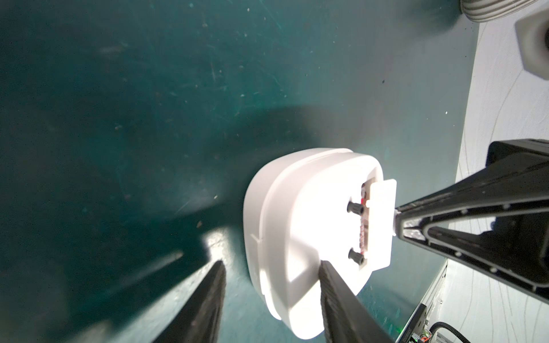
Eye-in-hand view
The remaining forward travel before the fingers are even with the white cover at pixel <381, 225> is 2.7 centimeters.
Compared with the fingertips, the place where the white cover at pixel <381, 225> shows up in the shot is higher.
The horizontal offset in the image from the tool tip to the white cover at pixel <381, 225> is 6.7 centimeters to the right.
